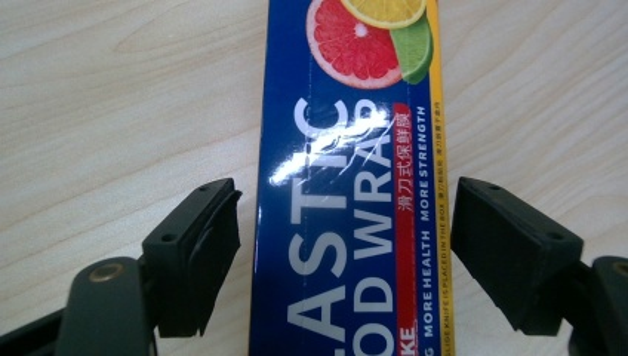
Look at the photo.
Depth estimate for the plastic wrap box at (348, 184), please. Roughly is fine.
9 cm
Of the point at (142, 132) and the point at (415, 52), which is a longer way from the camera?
the point at (142, 132)
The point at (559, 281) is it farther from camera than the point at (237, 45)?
no
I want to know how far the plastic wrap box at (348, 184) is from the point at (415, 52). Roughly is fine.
5 cm
